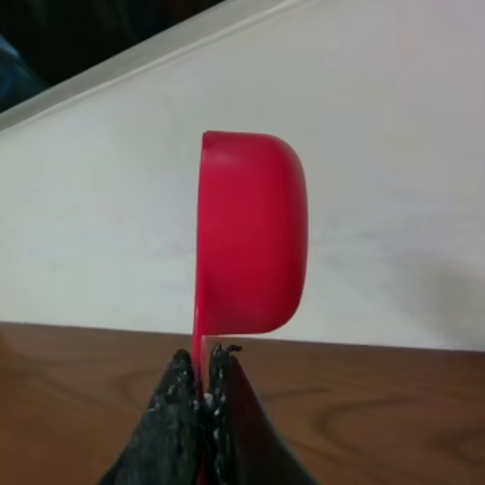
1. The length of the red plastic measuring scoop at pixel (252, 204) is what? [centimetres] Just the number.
4.7
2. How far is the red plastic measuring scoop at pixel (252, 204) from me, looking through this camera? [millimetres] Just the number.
94
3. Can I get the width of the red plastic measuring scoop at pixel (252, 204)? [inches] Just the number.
1.0
